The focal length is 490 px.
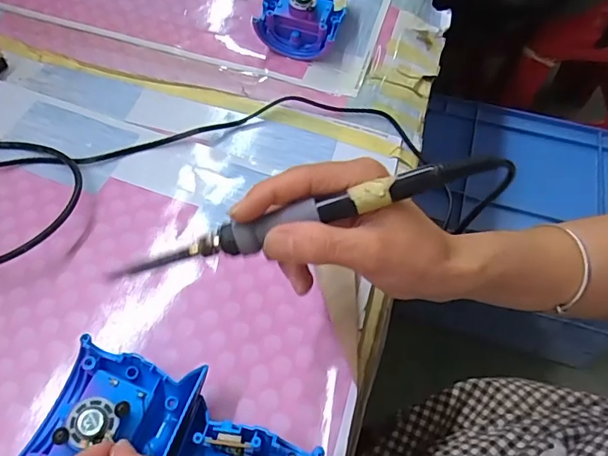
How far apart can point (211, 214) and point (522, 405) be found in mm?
337

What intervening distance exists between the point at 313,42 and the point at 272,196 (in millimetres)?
282

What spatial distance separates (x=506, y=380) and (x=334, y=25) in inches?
15.14

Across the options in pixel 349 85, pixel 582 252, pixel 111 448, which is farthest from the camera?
pixel 349 85

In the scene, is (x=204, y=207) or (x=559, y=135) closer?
(x=204, y=207)

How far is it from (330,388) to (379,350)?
48mm

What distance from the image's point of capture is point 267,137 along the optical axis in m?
0.427

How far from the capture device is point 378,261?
0.820 ft

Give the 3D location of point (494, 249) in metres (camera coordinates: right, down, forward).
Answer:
(0.113, 0.012, 0.295)

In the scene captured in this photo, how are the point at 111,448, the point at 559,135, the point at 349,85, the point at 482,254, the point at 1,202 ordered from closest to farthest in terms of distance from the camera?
the point at 111,448 < the point at 482,254 < the point at 1,202 < the point at 349,85 < the point at 559,135

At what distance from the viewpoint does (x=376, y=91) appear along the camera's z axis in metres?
0.466

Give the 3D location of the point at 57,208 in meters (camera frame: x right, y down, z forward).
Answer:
(-0.193, -0.015, 0.381)

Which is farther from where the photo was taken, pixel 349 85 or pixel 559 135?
pixel 559 135

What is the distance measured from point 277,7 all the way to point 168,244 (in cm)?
26.0

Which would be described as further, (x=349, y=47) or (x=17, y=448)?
(x=349, y=47)

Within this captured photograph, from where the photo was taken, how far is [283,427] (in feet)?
1.015

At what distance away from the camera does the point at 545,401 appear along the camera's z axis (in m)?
0.477

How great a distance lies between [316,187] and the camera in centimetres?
25.7

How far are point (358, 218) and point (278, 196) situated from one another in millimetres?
45

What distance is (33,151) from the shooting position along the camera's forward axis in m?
0.407

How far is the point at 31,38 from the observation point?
488mm

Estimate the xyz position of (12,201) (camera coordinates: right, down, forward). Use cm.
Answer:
(-23.3, -2.2, 38.7)

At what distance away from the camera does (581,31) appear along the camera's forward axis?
1.004 m
